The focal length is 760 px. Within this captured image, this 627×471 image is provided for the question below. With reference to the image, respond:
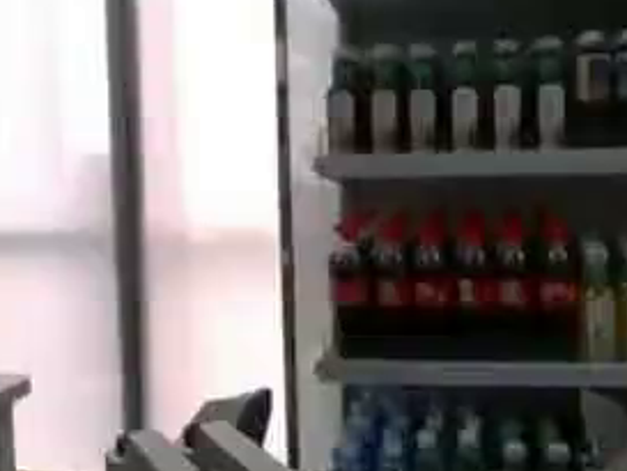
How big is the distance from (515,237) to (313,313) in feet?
1.229

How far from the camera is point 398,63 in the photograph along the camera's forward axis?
132.9cm

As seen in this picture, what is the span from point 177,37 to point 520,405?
1.295 meters

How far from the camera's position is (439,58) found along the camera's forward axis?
132.1 cm

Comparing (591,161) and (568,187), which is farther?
(568,187)

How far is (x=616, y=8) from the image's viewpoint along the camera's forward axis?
1.456 metres

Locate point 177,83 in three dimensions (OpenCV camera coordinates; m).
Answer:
(-0.356, -0.407, 2.070)

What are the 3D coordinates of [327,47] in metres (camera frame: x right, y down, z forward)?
(0.030, -0.356, 1.431)

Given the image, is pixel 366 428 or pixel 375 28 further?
pixel 375 28

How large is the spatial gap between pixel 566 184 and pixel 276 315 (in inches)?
34.36

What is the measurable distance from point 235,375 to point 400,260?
3.046ft

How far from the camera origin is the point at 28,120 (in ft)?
7.191

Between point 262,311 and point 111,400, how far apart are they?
0.519 m

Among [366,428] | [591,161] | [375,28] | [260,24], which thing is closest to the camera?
[591,161]

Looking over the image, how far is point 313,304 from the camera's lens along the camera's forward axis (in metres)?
1.331

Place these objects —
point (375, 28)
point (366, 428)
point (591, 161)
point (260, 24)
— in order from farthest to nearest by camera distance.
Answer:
point (260, 24)
point (375, 28)
point (366, 428)
point (591, 161)

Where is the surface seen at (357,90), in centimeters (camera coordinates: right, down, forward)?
(8.1, -25.6, 133.6)

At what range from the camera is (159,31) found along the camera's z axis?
6.781ft

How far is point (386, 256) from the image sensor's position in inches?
52.42

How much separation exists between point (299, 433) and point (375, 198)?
1.864ft

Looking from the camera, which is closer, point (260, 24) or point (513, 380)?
point (513, 380)

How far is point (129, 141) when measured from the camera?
2069 mm

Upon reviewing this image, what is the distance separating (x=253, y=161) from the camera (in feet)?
6.697
